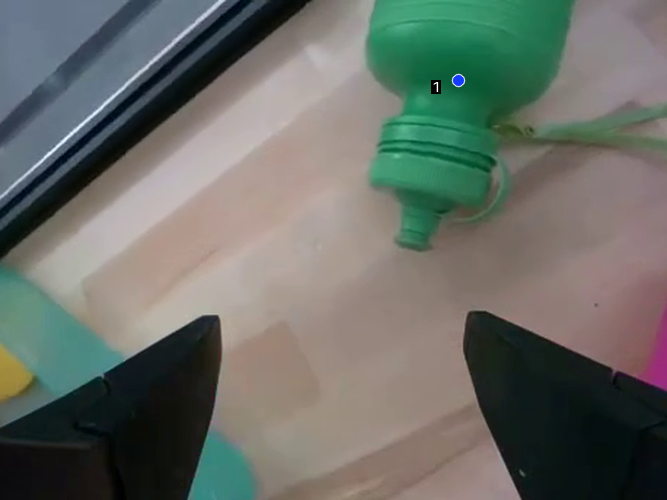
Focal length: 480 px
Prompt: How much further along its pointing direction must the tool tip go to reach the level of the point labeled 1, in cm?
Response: 8.3 centimeters

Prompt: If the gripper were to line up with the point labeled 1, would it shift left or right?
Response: right

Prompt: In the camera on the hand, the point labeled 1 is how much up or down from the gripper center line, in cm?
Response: up: 5.7 centimeters

